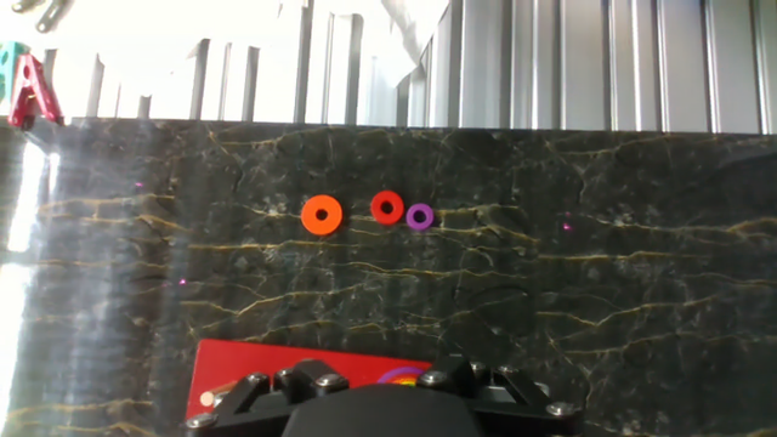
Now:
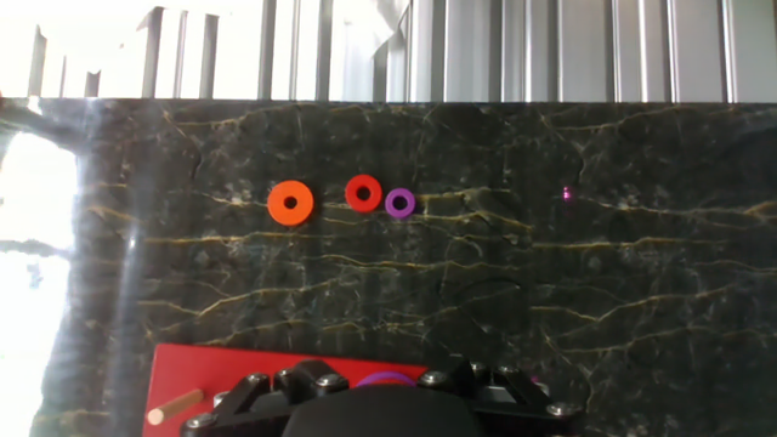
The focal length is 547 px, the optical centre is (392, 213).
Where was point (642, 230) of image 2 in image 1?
[636, 244]
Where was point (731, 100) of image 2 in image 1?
[715, 130]
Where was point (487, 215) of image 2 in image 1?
[497, 229]
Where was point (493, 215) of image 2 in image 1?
[503, 229]
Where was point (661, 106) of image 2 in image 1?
[653, 134]
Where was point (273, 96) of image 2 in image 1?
[307, 120]
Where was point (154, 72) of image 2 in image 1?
[201, 97]
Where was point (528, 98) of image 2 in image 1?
[535, 126]
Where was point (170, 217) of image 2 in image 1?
[213, 226]
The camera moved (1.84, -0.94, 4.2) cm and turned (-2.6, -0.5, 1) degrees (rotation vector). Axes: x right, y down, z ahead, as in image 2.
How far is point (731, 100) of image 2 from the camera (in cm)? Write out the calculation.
In image 1: (715, 130)
Lens distortion: small
With the camera's turn undone = (715, 130) rotated by (2.6, 0.5, -1) degrees = (722, 98)
Shift in x = 722 − 731 = -9 px, too small to triangulate
Estimated depth ≈ 37.8 cm
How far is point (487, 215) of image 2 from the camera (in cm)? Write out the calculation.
In image 1: (497, 229)
Lens distortion: small
With the camera's turn undone = (497, 229) rotated by (2.6, 0.5, -1) degrees = (502, 202)
Shift in x = 502 − 487 = 15 px
Pixels from centre = 502 − 392 = 110 px
Depth = (focal length × move right − pixels from centre × move ahead) / shift = (547 × 1.84 − 110 × 4.2) / 15 = (1006.48 − 462) / 15 = 544.48 / 15 = 36.3 cm
